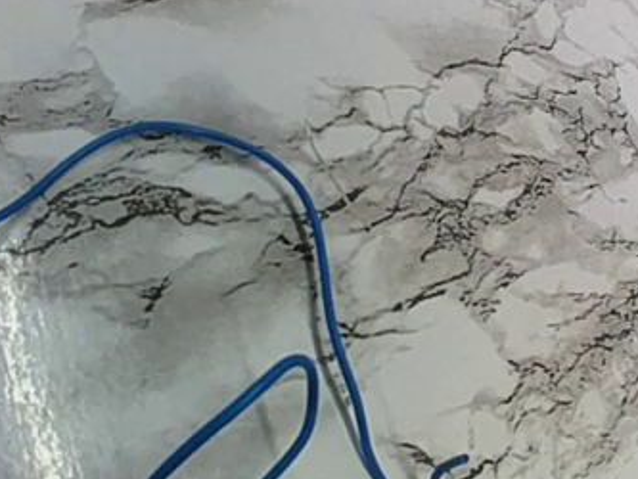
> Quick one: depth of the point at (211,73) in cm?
14.7cm.
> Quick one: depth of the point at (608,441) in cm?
15.8cm.
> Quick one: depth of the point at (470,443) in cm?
13.6cm.
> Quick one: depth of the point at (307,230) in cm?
14.0cm.
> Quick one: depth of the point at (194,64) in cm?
14.6cm.
